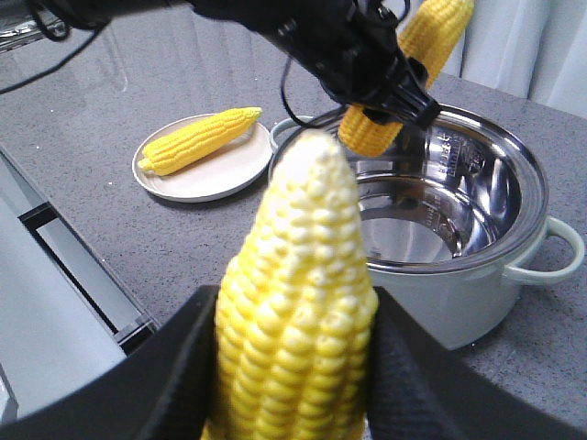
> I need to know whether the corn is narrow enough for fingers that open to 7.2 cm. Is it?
Yep.
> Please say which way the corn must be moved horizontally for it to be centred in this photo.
Right.
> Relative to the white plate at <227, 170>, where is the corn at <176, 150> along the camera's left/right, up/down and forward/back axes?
6.7 cm left / 2.5 cm up / 1.6 cm back.
